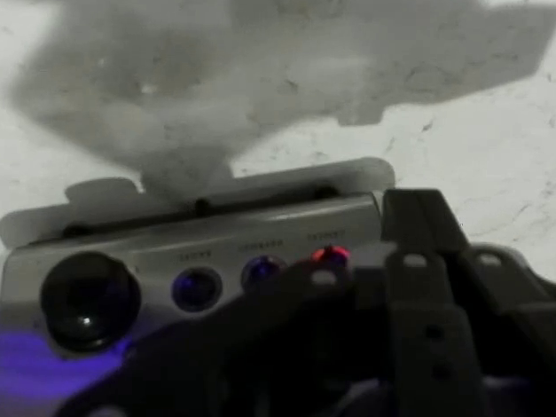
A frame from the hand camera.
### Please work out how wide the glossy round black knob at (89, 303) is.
2.9 cm

